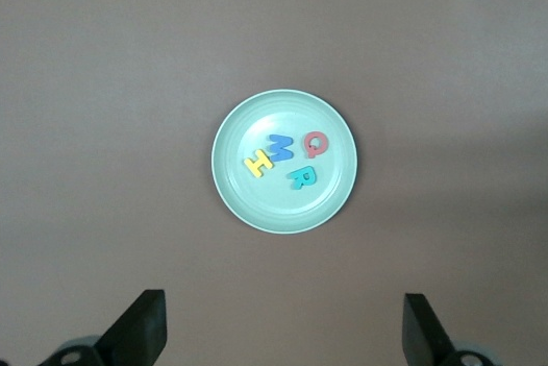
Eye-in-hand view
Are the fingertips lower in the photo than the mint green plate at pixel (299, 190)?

Yes.

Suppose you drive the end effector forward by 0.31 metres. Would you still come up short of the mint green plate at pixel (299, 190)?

Yes.

